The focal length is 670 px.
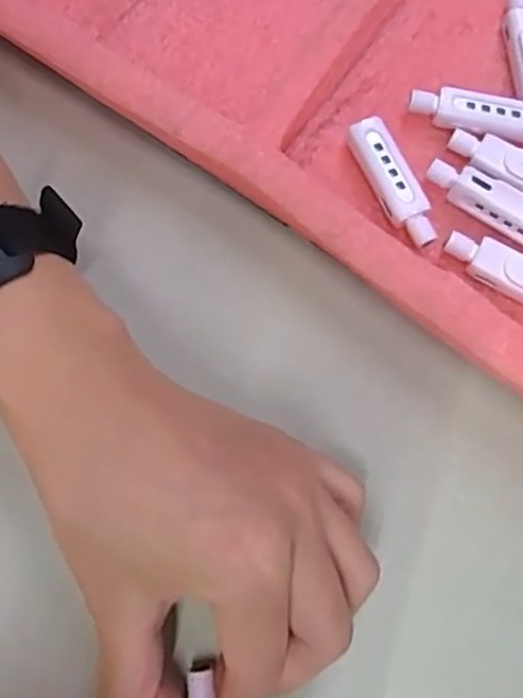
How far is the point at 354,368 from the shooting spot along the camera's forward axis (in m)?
0.270

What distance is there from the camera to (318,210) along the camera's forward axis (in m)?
0.250

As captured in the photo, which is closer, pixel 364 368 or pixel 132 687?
pixel 132 687

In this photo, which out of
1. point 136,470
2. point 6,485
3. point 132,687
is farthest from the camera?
point 6,485

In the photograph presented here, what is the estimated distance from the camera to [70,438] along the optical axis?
0.688 feet

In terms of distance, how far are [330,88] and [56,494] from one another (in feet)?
0.620

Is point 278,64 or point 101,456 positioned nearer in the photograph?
point 101,456

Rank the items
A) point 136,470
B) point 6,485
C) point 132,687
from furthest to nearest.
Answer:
point 6,485 > point 132,687 > point 136,470

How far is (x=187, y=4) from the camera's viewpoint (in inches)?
10.95

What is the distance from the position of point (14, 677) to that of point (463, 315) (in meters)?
0.203

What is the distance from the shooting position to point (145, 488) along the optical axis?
0.673 feet

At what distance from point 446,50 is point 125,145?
15.0 centimetres

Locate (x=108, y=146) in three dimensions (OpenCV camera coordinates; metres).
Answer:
(-0.068, -0.091, 0.285)

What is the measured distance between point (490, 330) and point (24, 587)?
0.193 m

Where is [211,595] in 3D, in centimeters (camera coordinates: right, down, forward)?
(-1.4, 6.5, 19.9)

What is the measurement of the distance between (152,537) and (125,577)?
1.8cm

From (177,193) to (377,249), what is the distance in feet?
0.299

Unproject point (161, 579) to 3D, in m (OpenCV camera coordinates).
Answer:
(-0.029, 0.063, 0.205)

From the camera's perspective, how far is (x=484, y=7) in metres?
0.284

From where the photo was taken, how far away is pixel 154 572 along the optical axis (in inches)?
8.10

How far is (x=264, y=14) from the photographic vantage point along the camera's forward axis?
0.279 metres

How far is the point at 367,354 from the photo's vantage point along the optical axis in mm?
271
